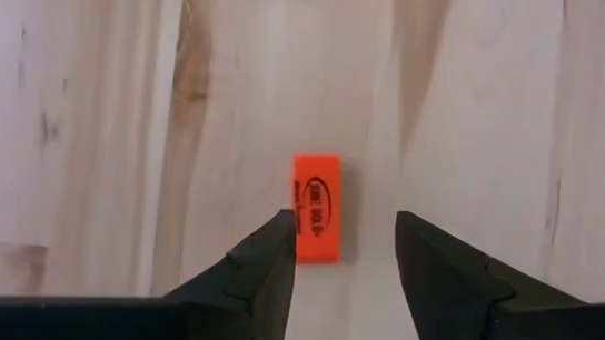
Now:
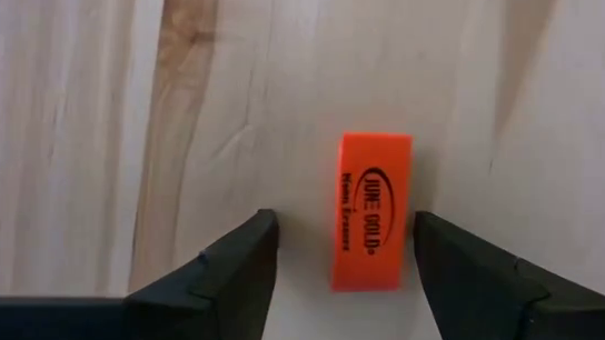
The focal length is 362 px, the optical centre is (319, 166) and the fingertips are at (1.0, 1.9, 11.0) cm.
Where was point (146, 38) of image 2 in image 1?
[162, 102]
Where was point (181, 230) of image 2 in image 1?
[188, 228]
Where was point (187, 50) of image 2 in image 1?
[189, 106]
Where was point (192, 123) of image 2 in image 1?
[194, 155]
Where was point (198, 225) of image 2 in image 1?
[199, 224]
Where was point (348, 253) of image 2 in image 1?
[302, 236]
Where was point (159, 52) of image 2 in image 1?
[171, 111]
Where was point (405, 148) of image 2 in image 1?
[335, 163]
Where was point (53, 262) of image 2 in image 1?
[101, 253]
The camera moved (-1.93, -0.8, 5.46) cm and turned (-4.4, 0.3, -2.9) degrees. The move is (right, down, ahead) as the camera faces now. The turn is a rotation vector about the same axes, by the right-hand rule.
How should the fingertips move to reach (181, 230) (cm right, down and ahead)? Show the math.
Match in image 1: (188, 228)
Lens distortion: small
Corrected for the turn = (188, 228) rotated by (4.4, -0.3, 2.9) degrees = (185, 193)
Shift in y = 193 − 230 = -37 px
Pixels from centre = 193 − 166 = 27 px
Depth = (focal length × move down − pixels from centre × move ahead) / shift = (362 × (-0.8) − 27 × 5.46) / (-37) = (-289.6 − 147.42) / (-37) = -437.02 / (-37) = 11.8 cm
Right of the camera = (x − centre x) × depth / focal length = (181 − 319) × 11.8 / 362 = -4.5 cm
Down from the camera = (y − centre y) × depth / focal length = (230 − 166) × 11.8 / 362 = 2.1 cm
Offset = (right, down, depth) − fingertips = (-4.5, 2.1, 11.8) − (1.0, 1.9, 11.0) = (-5.5, 0.2, 0.8) cm
Would the fingertips close on that exact spot? no
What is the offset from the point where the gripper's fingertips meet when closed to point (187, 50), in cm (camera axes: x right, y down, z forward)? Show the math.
Match in image 1: (189, 106)
Lens distortion: small
Corrected for the turn = (189, 106) rotated by (4.4, -0.3, 2.9) degrees = (189, 70)
Shift in y = 70 − 50 = 20 px
Pixels from centre = 70 − 166 = -96 px
Depth = (focal length × move down − pixels from centre × move ahead) / shift = (362 × (-0.8) − (-96) × 5.46) / 20 = (-289.6 − (-524.16)) / 20 = 234.56 / 20 = 11.7 cm
Right of the camera = (x − centre x) × depth / focal length = (187 − 319) × 11.7 / 362 = -4.3 cm
Down from the camera = (y − centre y) × depth / focal length = (50 − 166) × 11.7 / 362 = -3.7 cm
Offset = (right, down, depth) − fingertips = (-4.3, -3.7, 11.7) − (1.0, 1.9, 11.0) = (-5.3, -5.6, 0.7) cm
Would the fingertips close on that exact spot? no
